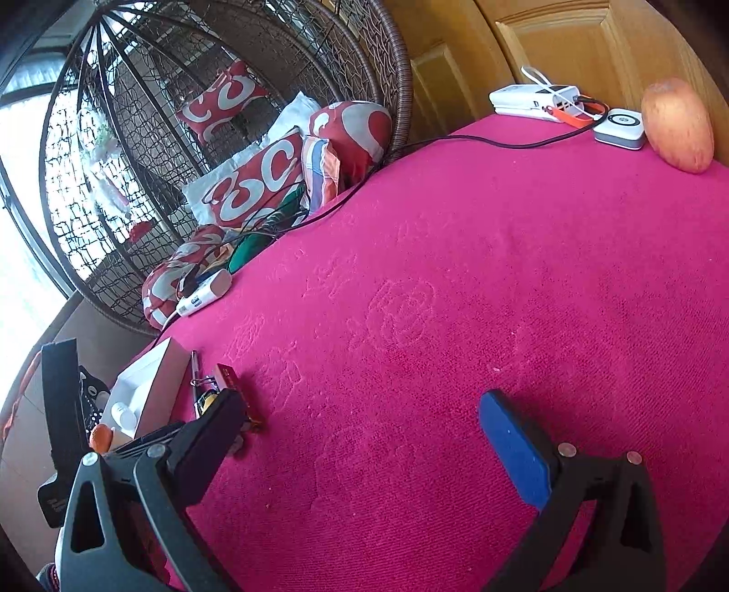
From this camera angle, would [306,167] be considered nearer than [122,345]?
Yes

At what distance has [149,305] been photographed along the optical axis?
49.7cm

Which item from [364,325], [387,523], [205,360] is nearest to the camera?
[387,523]

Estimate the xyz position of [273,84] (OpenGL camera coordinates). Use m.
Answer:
(-0.303, 0.764, -0.697)

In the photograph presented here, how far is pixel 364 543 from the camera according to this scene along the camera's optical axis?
0.305 feet

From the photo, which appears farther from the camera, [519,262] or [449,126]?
[449,126]

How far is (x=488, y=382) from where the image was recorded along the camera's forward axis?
0.12 metres

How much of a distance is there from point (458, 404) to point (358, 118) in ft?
1.37

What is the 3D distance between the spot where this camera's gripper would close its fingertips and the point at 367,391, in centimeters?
2.6

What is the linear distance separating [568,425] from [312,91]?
98.5cm

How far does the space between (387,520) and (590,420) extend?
9.7cm

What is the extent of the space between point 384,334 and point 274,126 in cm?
92.8

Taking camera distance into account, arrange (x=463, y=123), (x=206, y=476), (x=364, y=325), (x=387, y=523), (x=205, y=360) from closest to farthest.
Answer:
(x=206, y=476) → (x=387, y=523) → (x=364, y=325) → (x=205, y=360) → (x=463, y=123)

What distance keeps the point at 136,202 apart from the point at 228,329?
82.4 centimetres

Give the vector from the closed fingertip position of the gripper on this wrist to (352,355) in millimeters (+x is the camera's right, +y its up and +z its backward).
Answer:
(-7, 6, -49)

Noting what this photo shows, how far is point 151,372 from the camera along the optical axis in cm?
35.7

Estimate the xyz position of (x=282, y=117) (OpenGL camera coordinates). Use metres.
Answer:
(-0.262, 0.628, -0.743)

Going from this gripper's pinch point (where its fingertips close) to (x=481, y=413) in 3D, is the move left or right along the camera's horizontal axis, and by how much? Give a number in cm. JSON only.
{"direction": "right", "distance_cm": 4.8}

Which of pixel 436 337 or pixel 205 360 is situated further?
pixel 205 360

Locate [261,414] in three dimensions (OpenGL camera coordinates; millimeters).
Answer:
(-74, -78, -186)

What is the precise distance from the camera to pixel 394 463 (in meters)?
0.12

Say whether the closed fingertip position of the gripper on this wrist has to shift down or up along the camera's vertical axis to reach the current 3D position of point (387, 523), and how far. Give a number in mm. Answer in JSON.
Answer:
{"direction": "down", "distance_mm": 59}

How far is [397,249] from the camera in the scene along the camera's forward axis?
22.9 cm

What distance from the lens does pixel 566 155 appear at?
0.18m

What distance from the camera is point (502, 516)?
0.246ft

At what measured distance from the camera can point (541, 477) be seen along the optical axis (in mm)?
55

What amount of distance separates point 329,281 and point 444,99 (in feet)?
1.90
